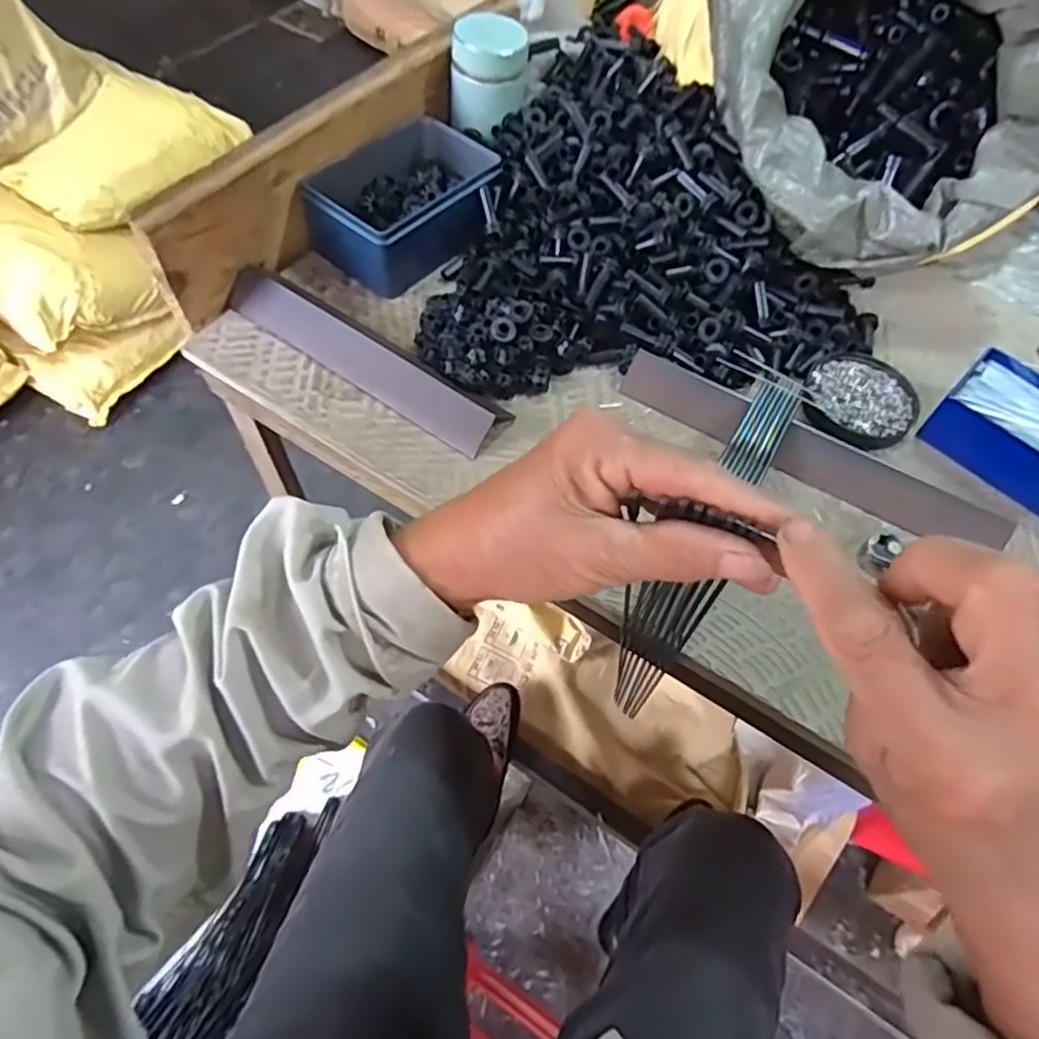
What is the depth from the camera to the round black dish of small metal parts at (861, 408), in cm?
54.3
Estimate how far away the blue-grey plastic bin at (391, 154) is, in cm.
59.0
